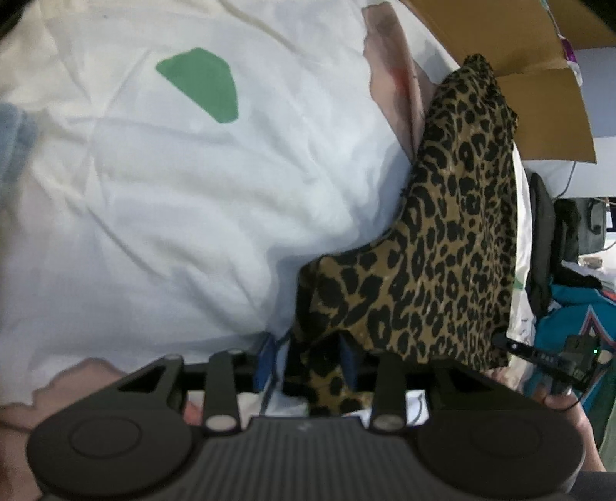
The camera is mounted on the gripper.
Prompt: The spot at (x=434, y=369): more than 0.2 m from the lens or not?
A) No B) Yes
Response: A

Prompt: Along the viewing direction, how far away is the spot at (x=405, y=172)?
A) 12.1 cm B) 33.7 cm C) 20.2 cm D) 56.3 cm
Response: C

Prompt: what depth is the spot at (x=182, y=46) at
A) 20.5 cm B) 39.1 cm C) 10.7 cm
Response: C

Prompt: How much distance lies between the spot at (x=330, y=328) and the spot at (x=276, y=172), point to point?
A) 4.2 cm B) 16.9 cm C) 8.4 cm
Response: C

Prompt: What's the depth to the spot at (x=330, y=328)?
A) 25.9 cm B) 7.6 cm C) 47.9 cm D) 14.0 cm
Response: D

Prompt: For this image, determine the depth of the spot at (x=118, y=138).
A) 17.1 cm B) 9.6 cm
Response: B

